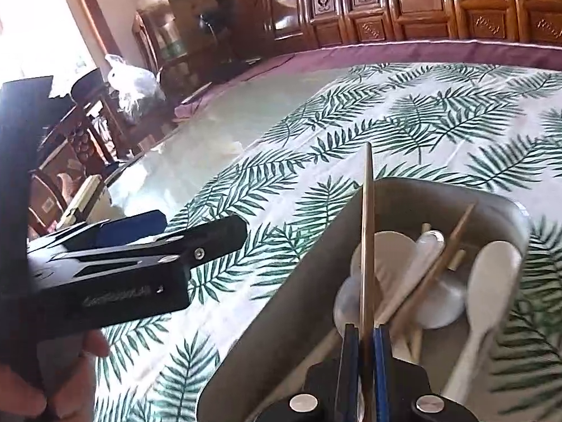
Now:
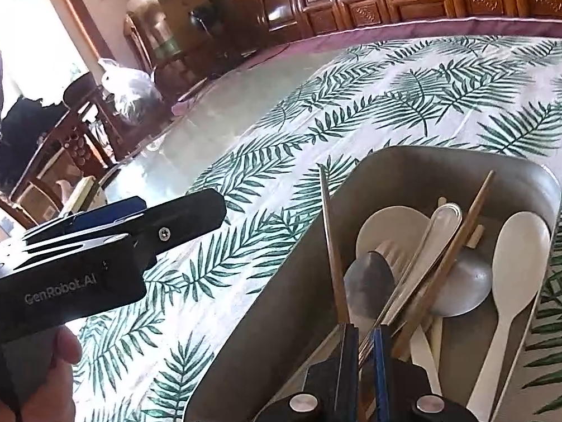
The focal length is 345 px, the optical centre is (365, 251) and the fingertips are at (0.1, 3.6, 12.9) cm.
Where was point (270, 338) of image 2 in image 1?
[269, 344]
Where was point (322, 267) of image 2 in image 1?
[320, 282]
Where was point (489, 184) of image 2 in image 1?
[470, 215]
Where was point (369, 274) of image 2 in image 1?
[361, 289]
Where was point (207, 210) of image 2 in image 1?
[233, 235]
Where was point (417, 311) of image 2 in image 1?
[400, 323]
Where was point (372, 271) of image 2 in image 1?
[364, 287]
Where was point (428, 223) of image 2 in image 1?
[414, 247]
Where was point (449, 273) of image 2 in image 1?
[430, 291]
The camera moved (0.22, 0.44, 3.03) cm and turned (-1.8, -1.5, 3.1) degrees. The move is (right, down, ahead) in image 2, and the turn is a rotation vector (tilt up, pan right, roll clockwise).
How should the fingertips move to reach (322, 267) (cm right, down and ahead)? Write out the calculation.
Same point in image 1: (320, 282)
Lens distortion: small
Without the rotation = (320, 282) rotated by (1.8, 1.5, -3.1) degrees = (331, 273)
Shift in x = 331 − 322 = 9 px, too small to triangulate
Depth ≈ 19.4 cm
Right of the camera = (x − centre x) × depth ÷ focal length = (322 − 365) × 19.4 ÷ 345 = -2.4 cm
Down from the camera = (y − centre y) × depth ÷ focal length = (267 − 251) × 19.4 ÷ 345 = 0.9 cm
From the fingertips = (right, down, depth) − fingertips = (-2.4, 0.9, 19.4) − (0.1, 3.6, 12.9) = (-2.5, -2.7, 6.5) cm
Would the fingertips close on that exact spot? no
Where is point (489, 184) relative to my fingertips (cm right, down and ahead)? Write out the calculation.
Same point in image 1: (470, 215)
Lens distortion: too large to triangulate
Depth ≈ 18.3 cm
Right of the camera ≈ 7.0 cm
Down from the camera ≈ -3.8 cm
From the fingertips = (right, down, depth) − fingertips = (7.0, -3.8, 18.3) − (0.1, 3.6, 12.9) = (6.9, -7.4, 5.4) cm
Would the fingertips close on that exact spot? no
